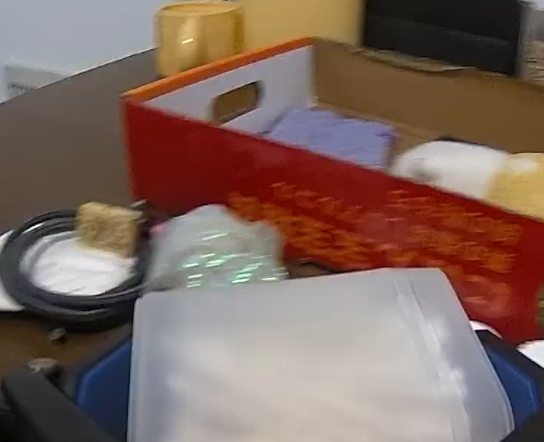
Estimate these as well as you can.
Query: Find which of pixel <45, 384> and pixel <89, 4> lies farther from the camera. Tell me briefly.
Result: It would be pixel <89, 4>.
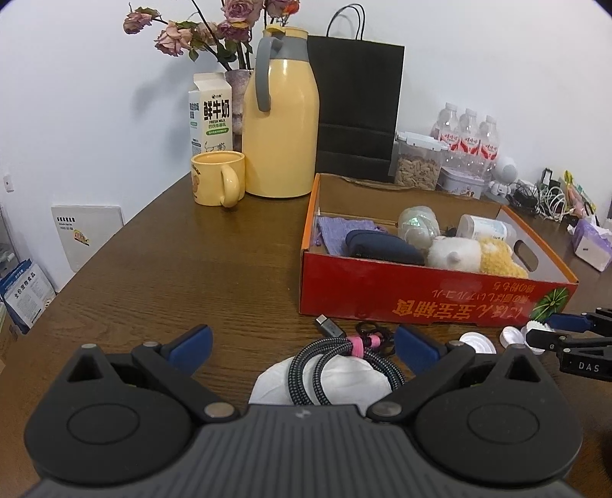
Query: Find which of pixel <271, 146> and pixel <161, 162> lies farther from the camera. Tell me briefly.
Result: It would be pixel <161, 162>.
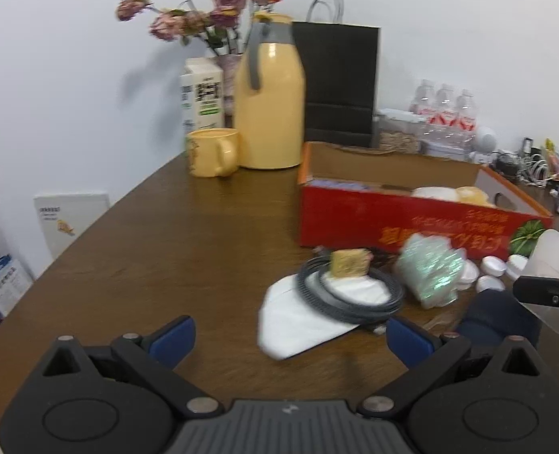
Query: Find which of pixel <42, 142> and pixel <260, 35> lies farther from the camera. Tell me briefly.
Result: It would be pixel <42, 142>.
